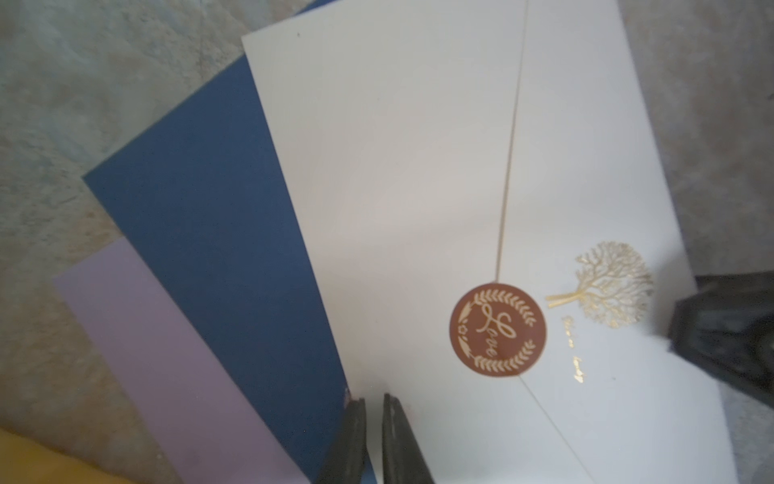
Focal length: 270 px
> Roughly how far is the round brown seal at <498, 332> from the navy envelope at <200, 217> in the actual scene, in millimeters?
About 105 millimeters, straight-line.
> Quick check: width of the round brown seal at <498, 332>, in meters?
Something like 0.033 meters.
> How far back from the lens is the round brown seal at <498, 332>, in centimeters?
Estimated at 9.3 centimeters.
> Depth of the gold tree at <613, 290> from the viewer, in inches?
Close to 3.7 inches.
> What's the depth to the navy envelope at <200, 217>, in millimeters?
Roughly 87 millimeters.
